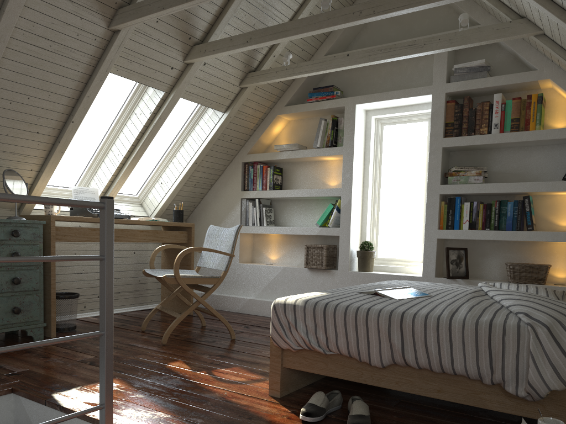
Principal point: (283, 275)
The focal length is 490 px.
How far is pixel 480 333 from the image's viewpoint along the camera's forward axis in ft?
5.33

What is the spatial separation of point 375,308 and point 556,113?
237 cm

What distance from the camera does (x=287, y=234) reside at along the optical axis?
4484mm

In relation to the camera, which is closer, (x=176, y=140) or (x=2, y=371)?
(x=2, y=371)

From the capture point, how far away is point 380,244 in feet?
13.7

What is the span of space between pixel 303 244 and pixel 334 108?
47.0 inches

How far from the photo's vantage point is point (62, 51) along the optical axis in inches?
108

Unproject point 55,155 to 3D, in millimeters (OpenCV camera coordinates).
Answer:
(-1523, -799, 3255)

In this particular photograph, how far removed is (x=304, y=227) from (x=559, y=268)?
193 cm

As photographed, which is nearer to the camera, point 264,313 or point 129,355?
point 129,355

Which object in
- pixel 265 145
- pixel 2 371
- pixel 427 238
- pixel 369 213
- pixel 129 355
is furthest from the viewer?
pixel 265 145

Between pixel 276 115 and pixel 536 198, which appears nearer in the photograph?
pixel 536 198

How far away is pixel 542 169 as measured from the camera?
332 centimetres

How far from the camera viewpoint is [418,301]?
2034mm

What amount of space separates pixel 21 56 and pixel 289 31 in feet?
4.88

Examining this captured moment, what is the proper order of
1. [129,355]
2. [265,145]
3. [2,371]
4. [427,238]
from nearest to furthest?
[2,371], [129,355], [427,238], [265,145]

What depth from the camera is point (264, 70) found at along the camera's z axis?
366cm

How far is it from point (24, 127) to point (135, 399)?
1.97 m

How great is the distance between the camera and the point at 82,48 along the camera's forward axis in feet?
9.21

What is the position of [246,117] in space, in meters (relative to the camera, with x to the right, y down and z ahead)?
(-0.31, -1.35, 4.16)

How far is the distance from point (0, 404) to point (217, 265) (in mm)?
1627

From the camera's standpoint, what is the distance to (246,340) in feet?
10.9

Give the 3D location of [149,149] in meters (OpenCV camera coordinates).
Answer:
(-1.14, -1.07, 4.17)
